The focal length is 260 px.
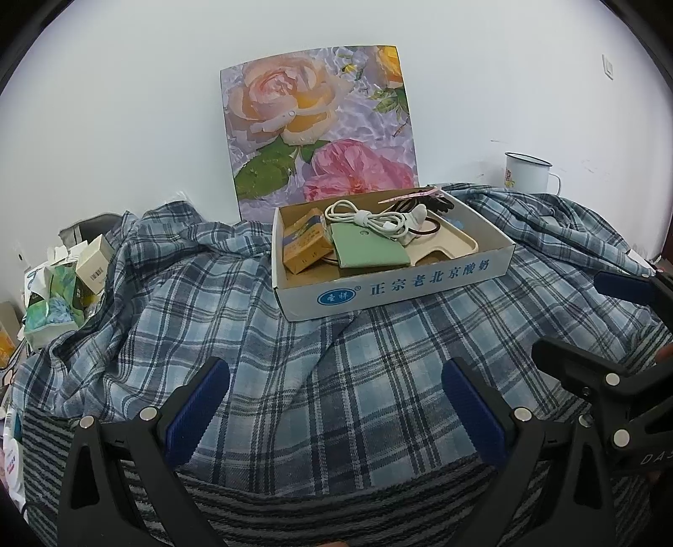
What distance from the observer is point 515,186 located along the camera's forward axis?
1.259 feet

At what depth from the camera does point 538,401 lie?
0.125 metres

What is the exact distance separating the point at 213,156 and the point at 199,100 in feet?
0.370

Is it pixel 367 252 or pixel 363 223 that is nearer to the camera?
pixel 367 252

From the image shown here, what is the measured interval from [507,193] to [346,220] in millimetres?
312

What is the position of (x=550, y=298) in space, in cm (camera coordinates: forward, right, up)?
(19.4, 21.6, -1.5)

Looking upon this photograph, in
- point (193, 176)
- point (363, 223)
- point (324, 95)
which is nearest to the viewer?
point (363, 223)

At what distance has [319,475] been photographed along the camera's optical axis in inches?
4.64

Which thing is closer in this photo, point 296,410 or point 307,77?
point 296,410

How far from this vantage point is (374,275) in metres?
0.200

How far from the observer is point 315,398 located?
6.38 inches

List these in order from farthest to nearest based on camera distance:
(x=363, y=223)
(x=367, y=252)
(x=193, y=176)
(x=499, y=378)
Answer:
(x=193, y=176) > (x=363, y=223) > (x=367, y=252) > (x=499, y=378)

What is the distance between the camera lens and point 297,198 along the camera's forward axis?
1.259 feet

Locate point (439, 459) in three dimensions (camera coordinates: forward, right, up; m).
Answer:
(0.115, 0.059, -0.101)

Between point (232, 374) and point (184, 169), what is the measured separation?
0.394 meters

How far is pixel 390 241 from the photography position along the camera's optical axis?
267mm

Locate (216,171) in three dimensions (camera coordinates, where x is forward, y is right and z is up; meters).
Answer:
(0.394, -0.214, 0.201)

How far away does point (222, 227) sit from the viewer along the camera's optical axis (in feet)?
1.087

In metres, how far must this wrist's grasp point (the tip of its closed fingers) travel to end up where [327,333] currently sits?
0.064

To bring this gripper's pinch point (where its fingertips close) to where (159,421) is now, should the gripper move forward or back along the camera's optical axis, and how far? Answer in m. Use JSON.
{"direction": "back", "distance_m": 0.073}

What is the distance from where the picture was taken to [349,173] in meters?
0.374

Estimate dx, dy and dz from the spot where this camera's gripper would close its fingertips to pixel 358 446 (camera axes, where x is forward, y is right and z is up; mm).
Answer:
(1, 13, -62)

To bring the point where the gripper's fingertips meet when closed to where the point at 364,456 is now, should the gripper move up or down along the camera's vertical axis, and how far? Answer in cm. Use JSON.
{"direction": "down", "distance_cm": 6.5}

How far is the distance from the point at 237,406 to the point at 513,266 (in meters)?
0.298

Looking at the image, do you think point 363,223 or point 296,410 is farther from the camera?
point 363,223

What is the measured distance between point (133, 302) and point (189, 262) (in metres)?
0.094

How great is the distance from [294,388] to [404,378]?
0.074 metres
